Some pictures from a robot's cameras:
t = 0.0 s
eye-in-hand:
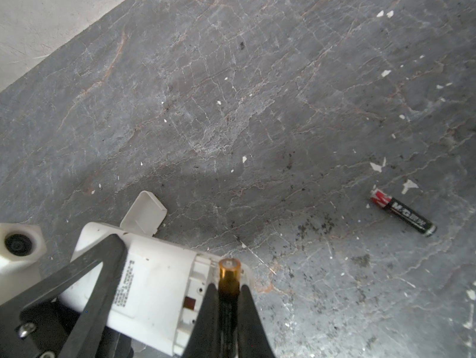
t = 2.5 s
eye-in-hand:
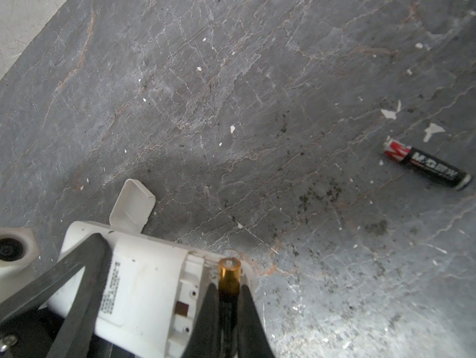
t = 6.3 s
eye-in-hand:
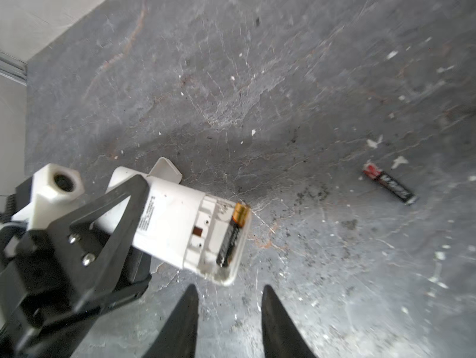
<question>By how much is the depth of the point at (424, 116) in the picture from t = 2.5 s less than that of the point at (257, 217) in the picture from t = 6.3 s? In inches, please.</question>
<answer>3.3 inches</answer>
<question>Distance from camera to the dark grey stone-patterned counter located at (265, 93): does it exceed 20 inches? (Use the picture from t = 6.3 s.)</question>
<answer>no</answer>
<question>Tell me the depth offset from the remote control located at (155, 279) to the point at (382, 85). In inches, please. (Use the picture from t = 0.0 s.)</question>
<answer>2.1 inches</answer>
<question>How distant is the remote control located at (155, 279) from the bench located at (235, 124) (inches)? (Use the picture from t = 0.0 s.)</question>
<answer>6.0 inches</answer>
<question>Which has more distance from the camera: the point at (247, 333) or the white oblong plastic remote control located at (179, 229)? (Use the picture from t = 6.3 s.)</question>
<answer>the point at (247, 333)</answer>
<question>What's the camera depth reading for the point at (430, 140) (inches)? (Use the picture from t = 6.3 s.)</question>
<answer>6.6 inches</answer>
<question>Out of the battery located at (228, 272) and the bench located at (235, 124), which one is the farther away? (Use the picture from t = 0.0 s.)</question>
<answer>the bench</answer>
